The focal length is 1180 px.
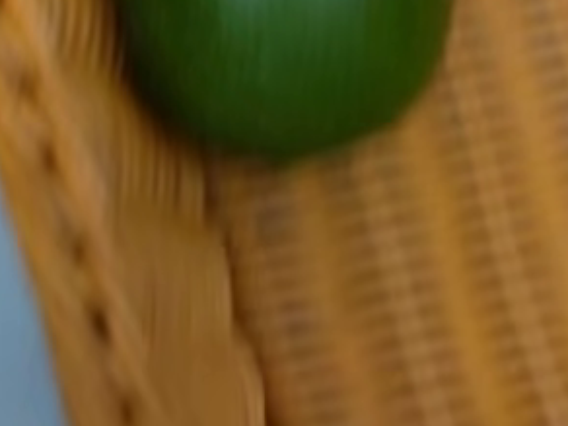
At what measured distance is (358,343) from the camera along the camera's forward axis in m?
0.24

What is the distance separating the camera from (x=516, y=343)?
0.24 meters

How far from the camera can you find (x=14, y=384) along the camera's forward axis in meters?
0.23

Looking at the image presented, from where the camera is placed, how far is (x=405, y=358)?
24.2cm

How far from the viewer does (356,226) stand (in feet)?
0.81

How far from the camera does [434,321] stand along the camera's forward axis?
9.60 inches
